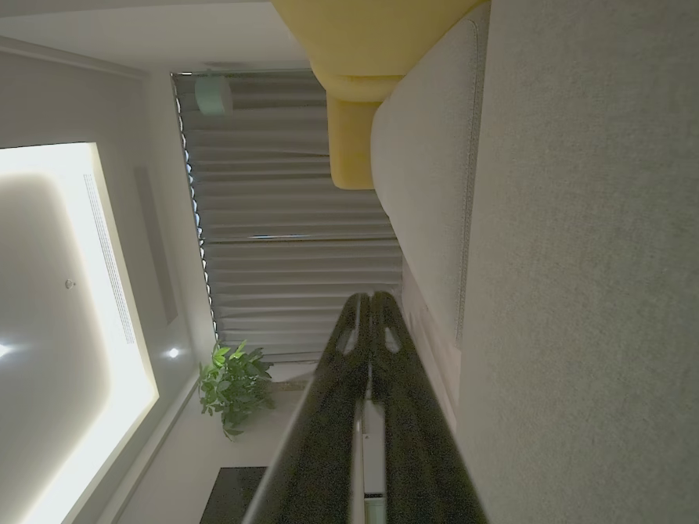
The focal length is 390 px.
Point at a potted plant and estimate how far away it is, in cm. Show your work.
Position in the image: (236, 397)
Endpoints: (203, 410), (266, 361)
Apparent size = sqrt((266 - 203)**2 + (410 - 361)**2) = 80 px
Physical size ~ 76.4 cm
Distance from the camera = focal length * physical size / apparent size = 390 * 76.4 / 80 = 372.5 cm
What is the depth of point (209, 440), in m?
3.37
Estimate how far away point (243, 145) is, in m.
3.54
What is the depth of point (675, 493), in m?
0.14
